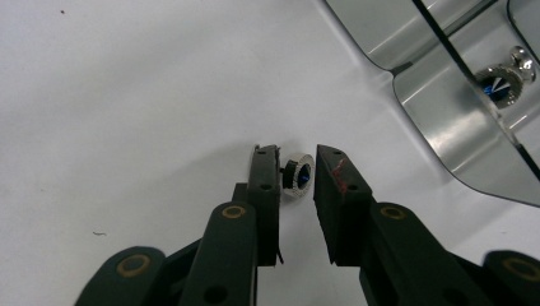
distance camera to the surface at x=482, y=235 (metres): 0.13
depth of the surface at x=27, y=56 (metres): 0.12
the surface at x=525, y=52 depth (metres): 0.12
the blue stone near x=506, y=77 observed depth (metres): 0.11
the surface at x=471, y=65 z-depth (metres): 0.12
the surface at x=422, y=119 camera distance (metres): 0.12
the surface at x=525, y=52 to the surface at x=27, y=56 straight line (metres): 0.21
